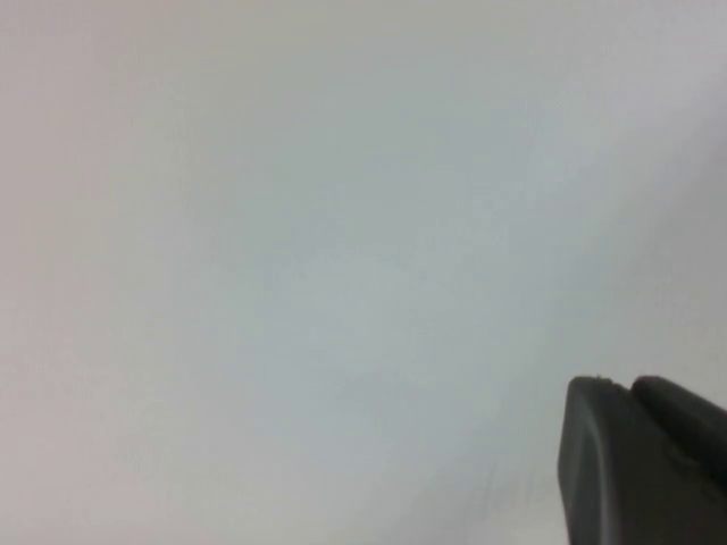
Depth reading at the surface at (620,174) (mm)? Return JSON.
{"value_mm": 508}
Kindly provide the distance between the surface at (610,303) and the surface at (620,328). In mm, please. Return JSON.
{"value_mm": 23}
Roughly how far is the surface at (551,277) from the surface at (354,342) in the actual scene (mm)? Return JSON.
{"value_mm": 163}
